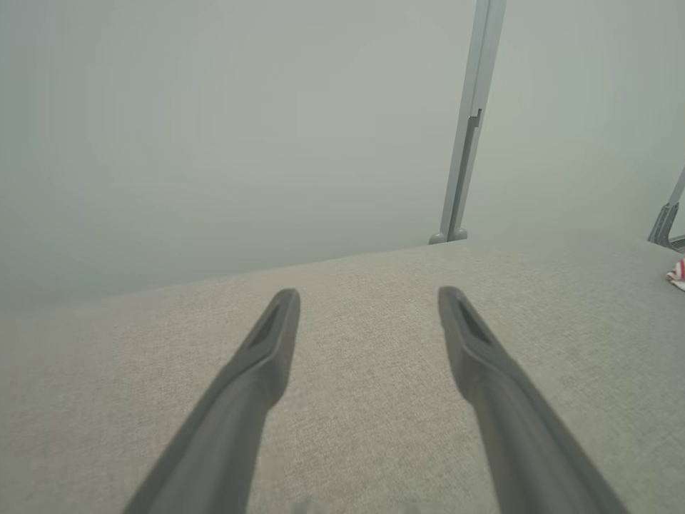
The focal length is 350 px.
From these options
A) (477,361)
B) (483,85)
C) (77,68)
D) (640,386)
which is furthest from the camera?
(483,85)

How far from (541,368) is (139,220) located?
0.559m

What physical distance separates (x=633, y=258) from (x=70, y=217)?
0.749 m

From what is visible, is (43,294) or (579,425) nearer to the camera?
(579,425)

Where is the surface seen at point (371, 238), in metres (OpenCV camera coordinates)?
(0.061, -0.038, 0.721)

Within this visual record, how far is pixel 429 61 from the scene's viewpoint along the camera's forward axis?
614 millimetres

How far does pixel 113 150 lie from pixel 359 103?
0.370 m

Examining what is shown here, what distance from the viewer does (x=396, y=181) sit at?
68.9 centimetres

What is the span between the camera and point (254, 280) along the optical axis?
335mm

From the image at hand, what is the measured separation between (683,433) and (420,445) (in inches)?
6.16

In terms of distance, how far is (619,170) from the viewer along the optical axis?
93.3 centimetres

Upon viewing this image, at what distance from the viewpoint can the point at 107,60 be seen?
460mm

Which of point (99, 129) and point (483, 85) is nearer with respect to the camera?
point (99, 129)

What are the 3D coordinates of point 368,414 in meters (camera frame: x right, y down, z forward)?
(0.015, 0.088, 0.190)

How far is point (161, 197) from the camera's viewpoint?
21.57 inches

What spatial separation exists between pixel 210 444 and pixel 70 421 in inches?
7.38

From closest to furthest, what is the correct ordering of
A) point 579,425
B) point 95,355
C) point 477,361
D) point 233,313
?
point 477,361
point 579,425
point 95,355
point 233,313

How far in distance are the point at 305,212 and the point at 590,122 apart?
742 mm

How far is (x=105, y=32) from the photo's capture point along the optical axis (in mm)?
447

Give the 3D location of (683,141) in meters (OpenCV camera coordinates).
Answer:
(1.080, -0.371, 0.994)

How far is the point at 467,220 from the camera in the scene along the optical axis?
0.804 metres

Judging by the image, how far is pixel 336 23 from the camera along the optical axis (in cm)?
53.7

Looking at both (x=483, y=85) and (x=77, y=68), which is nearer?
(x=77, y=68)
